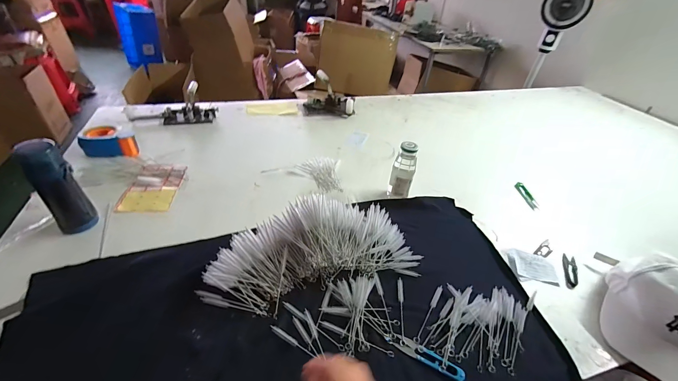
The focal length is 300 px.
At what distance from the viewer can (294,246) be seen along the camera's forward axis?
59.5 centimetres

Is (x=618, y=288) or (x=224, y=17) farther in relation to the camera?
(x=224, y=17)

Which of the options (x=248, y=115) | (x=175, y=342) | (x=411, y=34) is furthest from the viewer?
(x=411, y=34)

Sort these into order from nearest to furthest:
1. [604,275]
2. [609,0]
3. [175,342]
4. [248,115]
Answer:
[175,342] < [604,275] < [248,115] < [609,0]

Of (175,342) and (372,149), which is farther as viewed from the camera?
(372,149)

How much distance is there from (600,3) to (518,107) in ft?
2.33

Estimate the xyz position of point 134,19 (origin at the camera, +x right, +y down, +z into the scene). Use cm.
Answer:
(-146.5, -122.6, 215.7)

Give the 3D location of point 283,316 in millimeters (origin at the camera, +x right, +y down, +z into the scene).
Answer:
(-98, 224, 533)

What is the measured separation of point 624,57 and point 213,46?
2.15m

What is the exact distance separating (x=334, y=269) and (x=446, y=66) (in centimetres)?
182.1

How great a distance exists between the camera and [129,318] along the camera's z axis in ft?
1.62

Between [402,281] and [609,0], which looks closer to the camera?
[402,281]

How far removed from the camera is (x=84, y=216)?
631 mm

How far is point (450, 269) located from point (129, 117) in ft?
3.44

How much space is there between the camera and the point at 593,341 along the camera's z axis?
0.55 m

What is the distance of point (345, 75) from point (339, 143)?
1162 mm

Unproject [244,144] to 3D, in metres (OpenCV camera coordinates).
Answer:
(-0.294, -0.143, 0.938)

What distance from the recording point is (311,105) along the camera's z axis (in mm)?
1150

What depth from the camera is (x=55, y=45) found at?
1884 millimetres

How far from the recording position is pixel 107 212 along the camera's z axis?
0.67m

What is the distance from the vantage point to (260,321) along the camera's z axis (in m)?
0.52

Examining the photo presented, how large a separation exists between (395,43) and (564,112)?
1.03 meters

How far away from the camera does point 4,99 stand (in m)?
1.39
